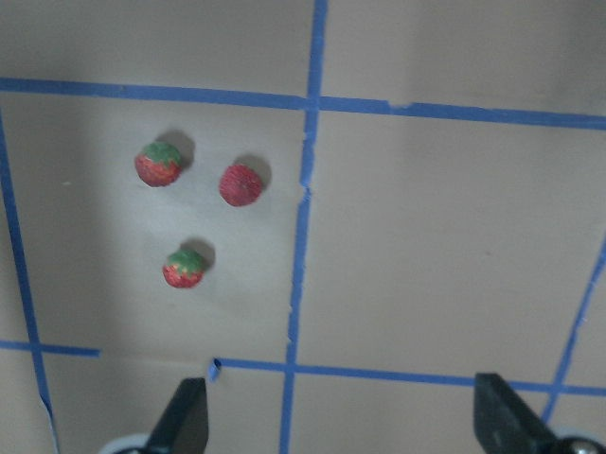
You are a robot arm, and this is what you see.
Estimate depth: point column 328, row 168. 33.3 cm
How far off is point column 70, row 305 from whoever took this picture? 38.7 cm
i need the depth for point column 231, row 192 31.4 cm
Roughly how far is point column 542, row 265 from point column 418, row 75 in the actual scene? 18.3 cm
